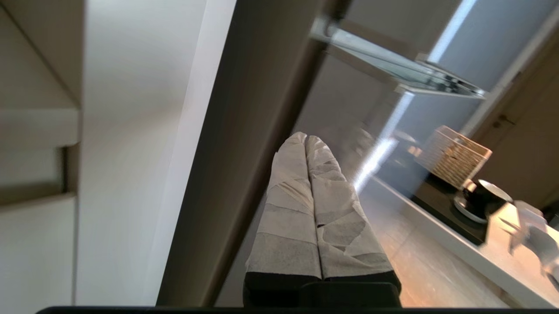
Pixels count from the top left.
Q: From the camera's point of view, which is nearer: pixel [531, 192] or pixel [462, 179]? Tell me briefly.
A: Pixel [462, 179] is in front.
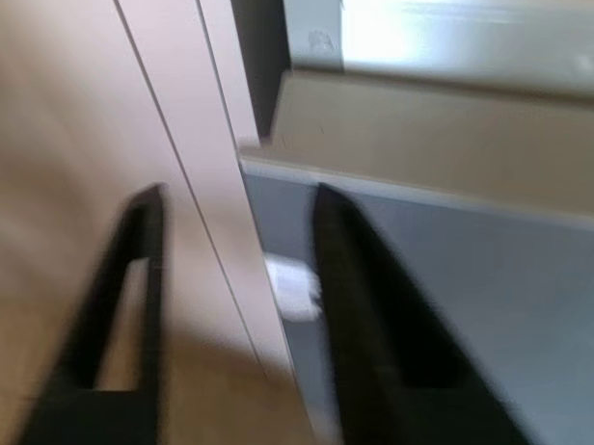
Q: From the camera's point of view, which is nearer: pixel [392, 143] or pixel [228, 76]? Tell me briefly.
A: Pixel [392, 143] is in front.
